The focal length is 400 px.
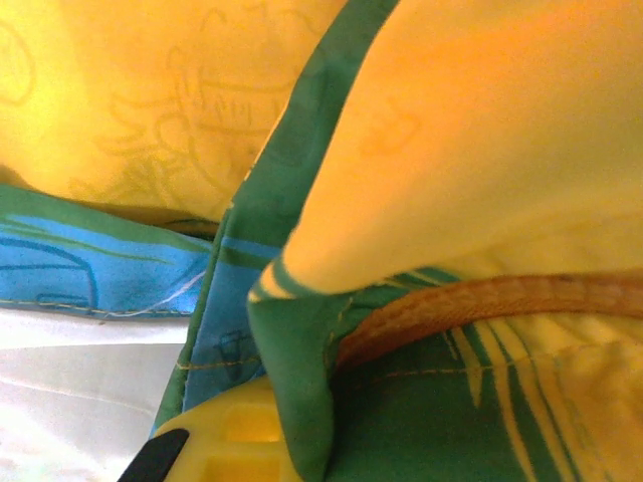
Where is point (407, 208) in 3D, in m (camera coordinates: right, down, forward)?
(0.014, -0.006, 0.061)

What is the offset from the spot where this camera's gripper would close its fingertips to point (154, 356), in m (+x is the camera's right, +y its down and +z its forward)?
(-0.039, -0.007, 0.000)

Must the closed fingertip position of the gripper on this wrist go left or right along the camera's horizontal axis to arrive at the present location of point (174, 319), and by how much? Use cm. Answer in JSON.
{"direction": "left", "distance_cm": 3.0}

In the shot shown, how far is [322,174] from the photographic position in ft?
0.204

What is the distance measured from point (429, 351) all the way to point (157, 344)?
61 mm

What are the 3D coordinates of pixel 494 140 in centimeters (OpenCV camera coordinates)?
(2.7, -1.6, 5.9)

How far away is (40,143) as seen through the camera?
6.7 centimetres

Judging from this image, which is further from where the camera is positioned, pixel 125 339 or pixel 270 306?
pixel 125 339

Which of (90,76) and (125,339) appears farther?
(125,339)

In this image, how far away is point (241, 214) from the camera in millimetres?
69

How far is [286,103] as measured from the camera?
0.219 feet

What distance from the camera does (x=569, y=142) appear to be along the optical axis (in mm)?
60

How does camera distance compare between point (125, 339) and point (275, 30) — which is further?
point (125, 339)

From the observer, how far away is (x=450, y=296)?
0.241 feet

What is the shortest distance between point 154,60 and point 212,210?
0.088 feet

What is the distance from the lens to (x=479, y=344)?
0.070 metres

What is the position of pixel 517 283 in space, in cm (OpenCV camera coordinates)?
(3.8, 0.7, 7.4)

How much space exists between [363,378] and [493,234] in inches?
1.34

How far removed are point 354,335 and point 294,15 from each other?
5.5cm

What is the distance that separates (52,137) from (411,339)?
0.240 ft

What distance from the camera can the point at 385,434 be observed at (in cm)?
6.2

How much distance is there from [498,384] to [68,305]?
8.1cm

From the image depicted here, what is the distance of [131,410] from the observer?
10.0 cm

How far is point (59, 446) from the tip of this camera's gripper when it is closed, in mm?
71
